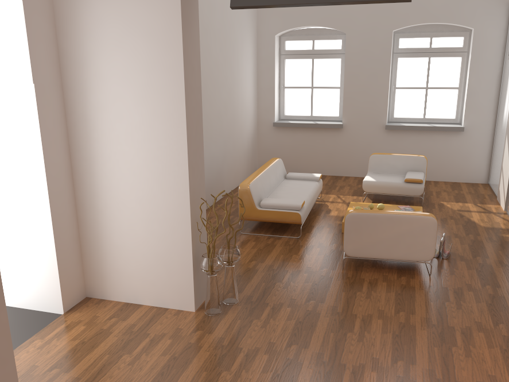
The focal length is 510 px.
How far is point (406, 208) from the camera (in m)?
7.105
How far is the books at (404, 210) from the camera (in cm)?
695.7
